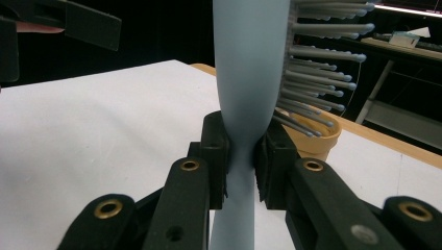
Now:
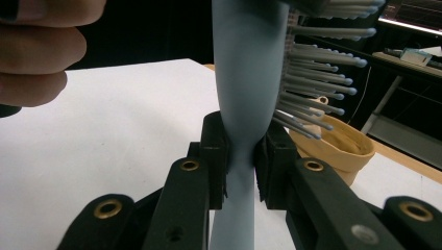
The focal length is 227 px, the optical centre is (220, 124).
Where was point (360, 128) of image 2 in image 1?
[356, 115]
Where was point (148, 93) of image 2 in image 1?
[133, 96]
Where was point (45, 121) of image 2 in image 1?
[31, 130]
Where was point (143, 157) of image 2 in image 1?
[125, 156]
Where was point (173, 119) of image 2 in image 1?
[156, 118]
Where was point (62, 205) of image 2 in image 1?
[46, 205]
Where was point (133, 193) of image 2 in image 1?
[115, 189]
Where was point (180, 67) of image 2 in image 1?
[166, 68]
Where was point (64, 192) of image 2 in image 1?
[48, 193]
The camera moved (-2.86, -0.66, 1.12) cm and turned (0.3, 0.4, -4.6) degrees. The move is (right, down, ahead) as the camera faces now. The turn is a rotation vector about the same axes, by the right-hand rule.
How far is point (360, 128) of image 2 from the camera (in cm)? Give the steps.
Same point in image 1: (356, 115)
Lens distortion: small
With the camera's turn undone = (356, 115) rotated by (-0.3, -0.4, 4.6) degrees = (354, 127)
Parallax in x = 354 - 360 = -6 px, too small to triangulate
Depth: about 149.0 cm
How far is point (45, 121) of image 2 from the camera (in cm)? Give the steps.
Same point in image 1: (31, 130)
Lens distortion: small
With the camera's turn undone = (31, 130) rotated by (-0.3, -0.4, 4.6) degrees = (28, 116)
Parallax in x = 28 - 45 = -17 px
Pixels from centre = 28 - 220 = -192 px
Depth = (focal length * move right - pixels from centre * move ahead) / parallax = (227 * (-2.86) - (-192) * 1.12) / (-17) = (-649.22 - (-215.04)) / (-17) = -434.18 / (-17) = 25.5 cm
